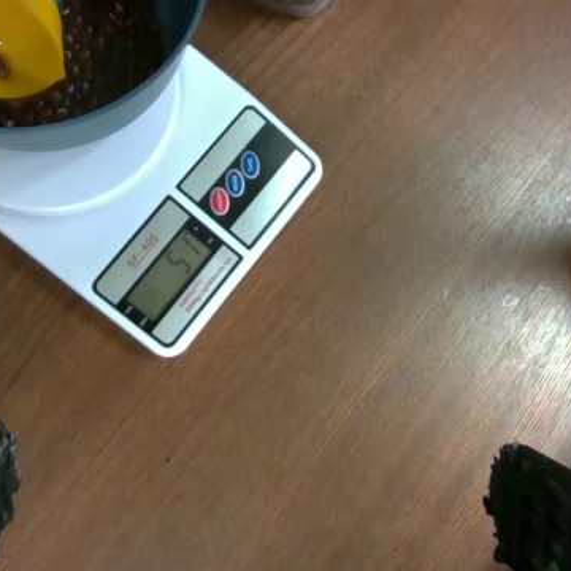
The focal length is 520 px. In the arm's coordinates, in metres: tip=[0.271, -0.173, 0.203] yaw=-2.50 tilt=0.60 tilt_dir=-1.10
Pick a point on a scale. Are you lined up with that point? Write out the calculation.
Scale: at (146, 213)
Spot straight below the gripper: (216, 392)
Gap right in the picture ≈ -0.043 m
Gap up in the picture ≈ 0.100 m
Picture right, in the arm's axes = (cos(yaw), sin(yaw)) = (cos(-2.50), sin(-2.50)) = (-0.801, -0.598)
Picture up, in the arm's axes = (-sin(yaw), cos(yaw)) = (0.598, -0.801)
Move = gap right × picture right + gap up × picture up = -0.043 × (-0.801, -0.598) + 0.100 × (0.598, -0.801) = (0.094, -0.054) m
Goal = tip + move = (0.271, -0.173) + (0.094, -0.054) = (0.365, -0.227) m
Length of the move = √(0.094² + (-0.054)²) = 0.108 m
Lined up (within 0.02 m)? 0.108 ≥ 0.02, so no
